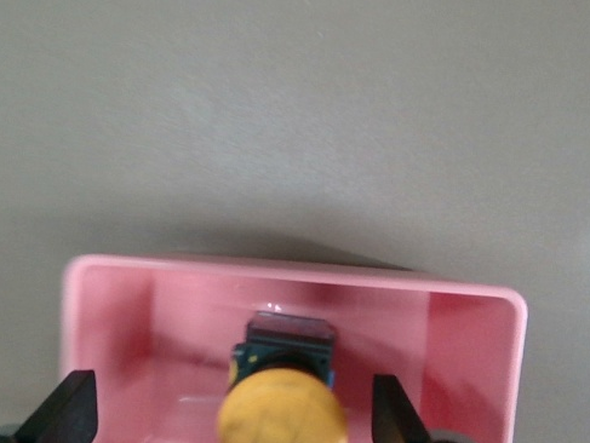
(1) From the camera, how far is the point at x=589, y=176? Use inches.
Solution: 8.5
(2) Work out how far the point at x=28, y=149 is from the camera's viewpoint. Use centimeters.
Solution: 21.0
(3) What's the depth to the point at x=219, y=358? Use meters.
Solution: 0.217
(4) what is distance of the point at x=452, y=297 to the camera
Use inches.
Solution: 7.8
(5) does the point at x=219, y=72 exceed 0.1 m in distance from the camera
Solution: Yes.
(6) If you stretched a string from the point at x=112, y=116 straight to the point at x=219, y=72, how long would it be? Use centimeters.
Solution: 5.4
